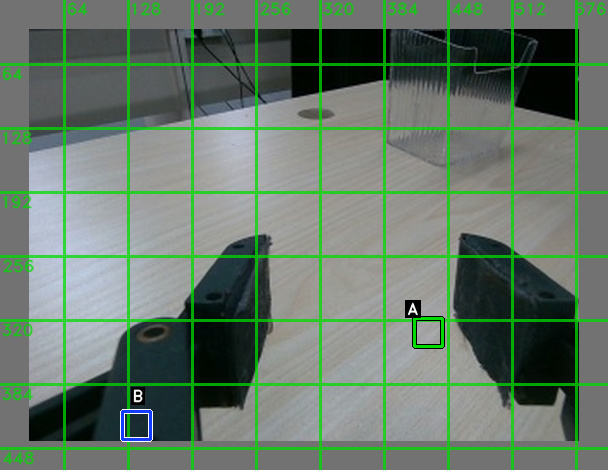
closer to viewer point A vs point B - point B
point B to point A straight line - 15.9 centimetres
